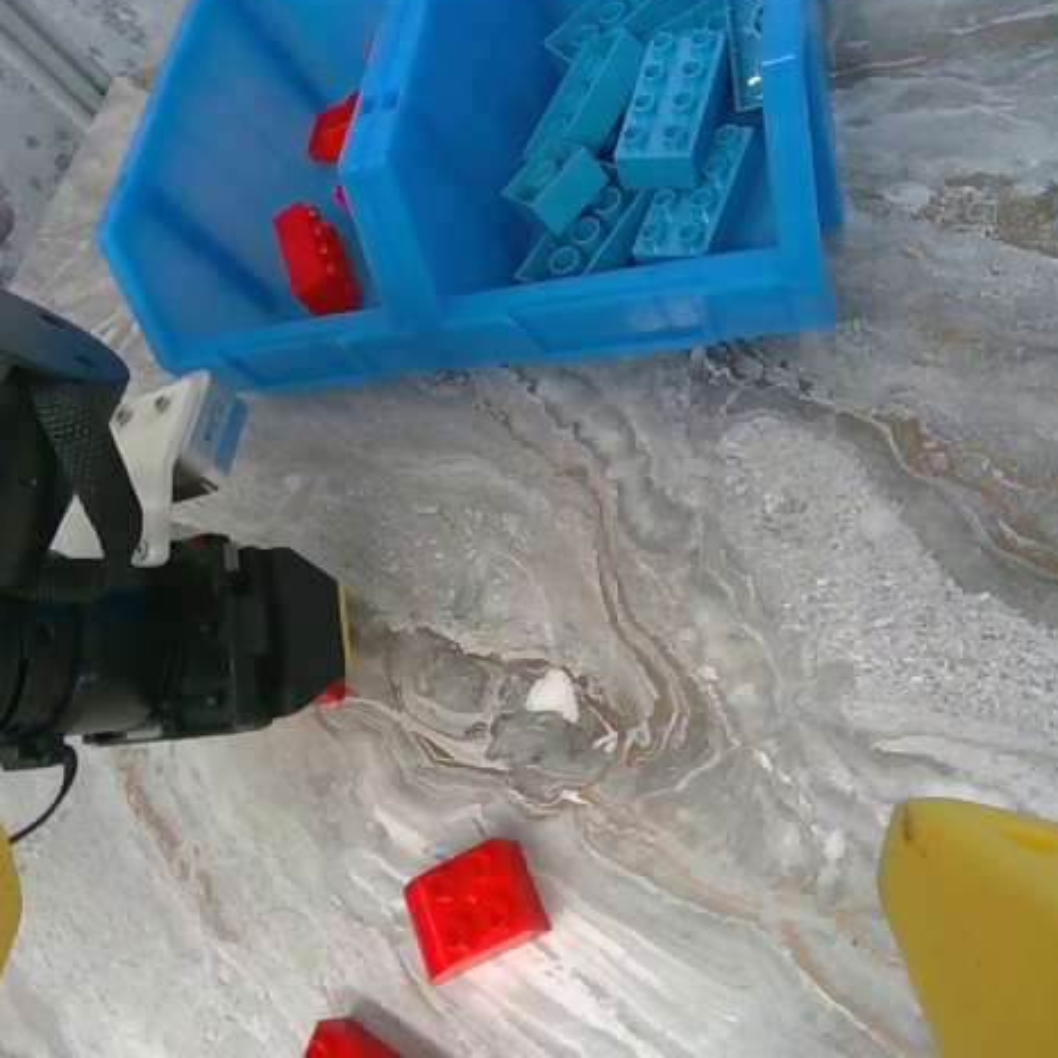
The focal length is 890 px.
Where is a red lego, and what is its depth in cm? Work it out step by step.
Pixel: (477, 904)
Endpoints: (417, 934), (531, 879)
Size in pixels = sqrt((531 - 417)^2 + (934 - 879)^2) = 127 px
Physical size ≈ 4.4 cm
Depth = focal length * physical size / size in pixels = 890 * 4.4 / 127 = 30.8 cm
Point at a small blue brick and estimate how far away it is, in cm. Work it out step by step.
Pixel: (679, 91)
Endpoints: (650, 187), (699, 29)
Size in pixels = sqrt((699 - 650)^2 + (187 - 29)^2) = 165 px
Physical size ≈ 6.8 cm
Depth = focal length * physical size / size in pixels = 890 * 6.8 / 165 = 36.7 cm
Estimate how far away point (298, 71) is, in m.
0.512
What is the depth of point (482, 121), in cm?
38.1
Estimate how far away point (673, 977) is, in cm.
27.3
